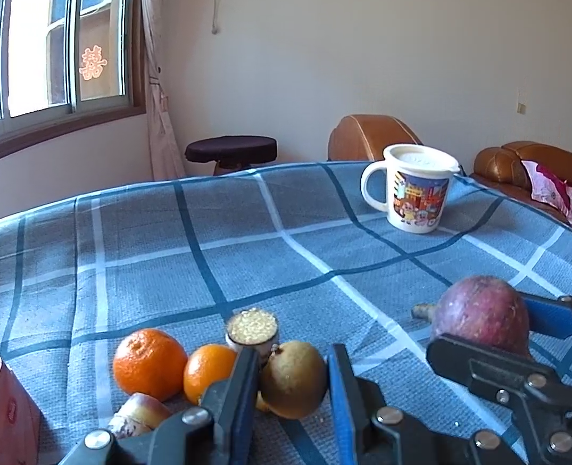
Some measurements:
[request] What's the camera depth reading for the brown pear near [295, 378] (centimeters)? Leave out the unit.
[reply] 10.3
[request] Find which of the round purple-red fruit near [480, 312] and the surface at [379, 448] lies farther from the camera.
[reply] round purple-red fruit near [480, 312]
[request] Let me know the depth of the blue checked worktop near [195, 254]. Answer in centimeters. Leave out the unit.
[reply] 33.4
[request] Which of the two, the surface at [495, 287] or the surface at [342, 305], is further from the camera?
[reply] surface at [342, 305]
[request] The surface at [300, 345] closer than 20 centimetres to the lens? Reply YES or NO.
[reply] YES
[request] I'm wondering how far the blue checked worktop near [195, 254] is from the brown pear near [295, 378]. Answer in centimeters. Leave out the unit.
[reply] 25.2
[request] what is distance of the lidded cartoon mug near [414, 195] to the camera
Answer in centimeters. Leave out the unit.
[reply] 37.7
[request] In this picture, how far from the camera is the surface at [285, 338] (centimeters)? Leave out the unit.
[reply] 22.9
